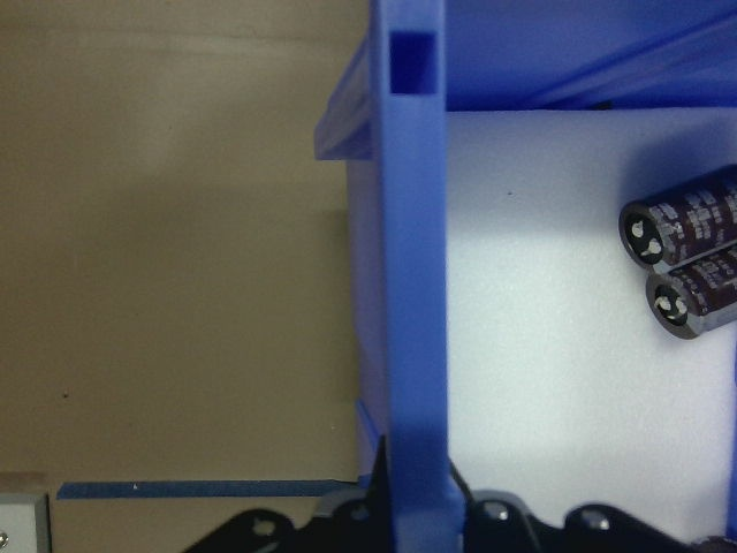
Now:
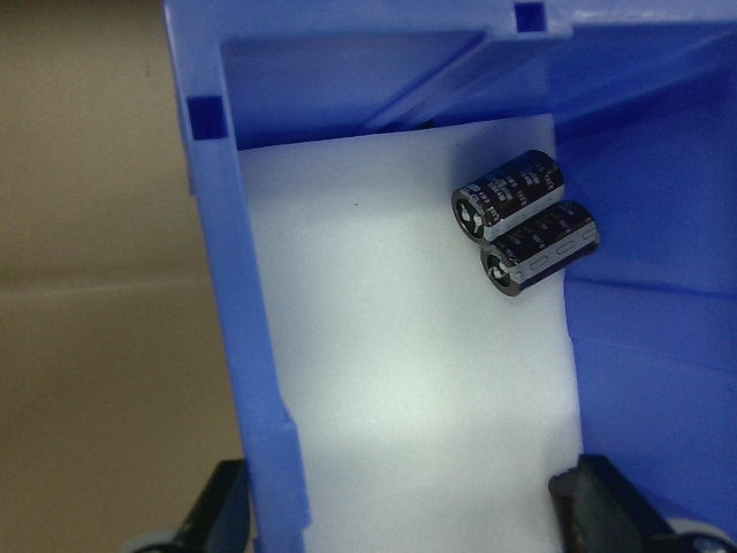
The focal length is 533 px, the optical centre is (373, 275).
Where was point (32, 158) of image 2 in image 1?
out of view
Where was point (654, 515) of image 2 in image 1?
on the gripper
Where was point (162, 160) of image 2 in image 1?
out of view
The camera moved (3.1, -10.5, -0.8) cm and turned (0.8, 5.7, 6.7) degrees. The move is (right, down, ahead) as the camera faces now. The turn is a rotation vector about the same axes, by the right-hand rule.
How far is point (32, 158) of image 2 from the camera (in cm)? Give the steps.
Same point in image 1: out of view, so can't triangulate
Depth ≈ 27.0 cm
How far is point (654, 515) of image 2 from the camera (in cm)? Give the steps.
Same point in image 1: it moves with the camera, so can't triangulate
Depth ≈ 11.4 cm
